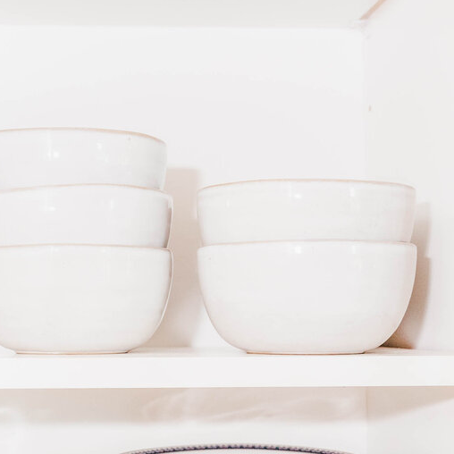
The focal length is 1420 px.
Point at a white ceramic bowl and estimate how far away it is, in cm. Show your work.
Pixel: (307, 295)
Edge pixels: (205, 295), (410, 292)
Span in the image = √((410 - 205)² + (295 - 292)²) = 205 px
Actual span ≈ 14.0 cm
Depth = focal length · actual span / span in the image = 1420 · 14.0 / 205 = 97.0 cm
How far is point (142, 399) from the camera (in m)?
1.182
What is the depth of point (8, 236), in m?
0.982
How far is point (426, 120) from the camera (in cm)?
106.4
